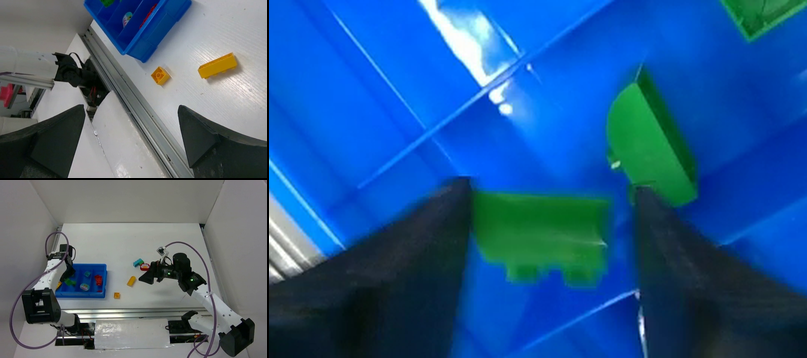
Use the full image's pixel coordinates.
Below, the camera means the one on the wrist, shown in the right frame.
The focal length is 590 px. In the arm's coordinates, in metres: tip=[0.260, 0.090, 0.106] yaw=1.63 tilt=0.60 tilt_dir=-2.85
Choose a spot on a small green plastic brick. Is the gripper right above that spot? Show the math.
Small green plastic brick: pixel (538, 230)
Going straight down, the gripper lands at: (550, 191)
Error right in the picture ~ -0.002 m
Error up in the picture ~ -0.009 m
Picture right, in the arm's axes = (cos(yaw), sin(yaw)) = (cos(1.63), sin(1.63)) = (-0.059, 0.998)
Picture up, in the arm's axes = (-sin(yaw), cos(yaw)) = (-0.998, -0.059)
Move = error right * picture right + error up * picture up = -0.002 * (-0.059, 0.998) + (-0.009) * (-0.998, -0.059) = (0.009, -0.001) m
Goal = tip + move = (0.260, 0.090) + (0.009, -0.001) = (0.269, 0.089) m
Distance to move = sqrt(0.009**2 + (-0.001)**2) = 0.009 m
Lined up (within 0.02 m)? 0.009 < 0.02, so yes
